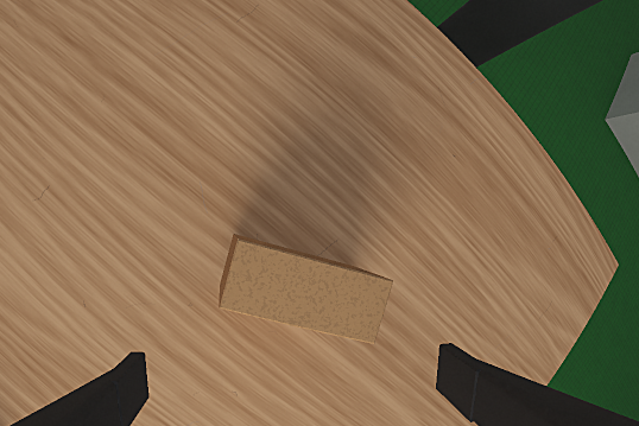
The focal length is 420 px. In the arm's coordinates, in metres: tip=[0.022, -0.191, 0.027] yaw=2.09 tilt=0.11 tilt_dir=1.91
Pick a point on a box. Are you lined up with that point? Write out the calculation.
Box: pixel (303, 290)
Going straight down, the gripper lands at: (262, 306)
Offset right in the picture: about 0.013 m
Offset up in the picture: about 0.021 m
Picture right, in the arm's axes = (cos(yaw), sin(yaw)) = (cos(2.09), sin(2.09)) = (-0.496, 0.868)
Picture up, in the arm's axes = (-sin(yaw), cos(yaw)) = (-0.868, -0.496)
Move = offset right * picture right + offset up * picture up = 0.013 * (-0.496, 0.868) + 0.021 * (-0.868, -0.496) = (-0.025, 0.001) m
Target = tip + move = (0.022, -0.191) + (-0.025, 0.001) = (-0.003, -0.190) m
Distance to move = sqrt((-0.025)^2 + 0.001^2) = 0.025 m
Lined up (within 0.02 m)? 0.025 >= 0.02, so no
